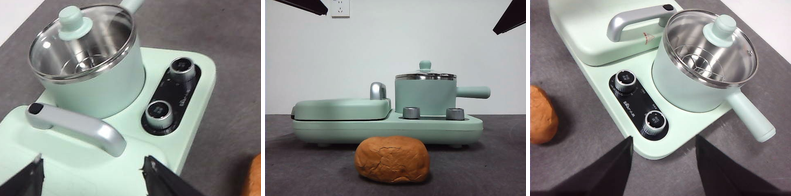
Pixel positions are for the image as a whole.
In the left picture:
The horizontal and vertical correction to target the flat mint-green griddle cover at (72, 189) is 2 centimetres to the left and 12 centimetres down.
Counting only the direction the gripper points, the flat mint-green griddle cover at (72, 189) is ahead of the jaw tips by 13 centimetres.
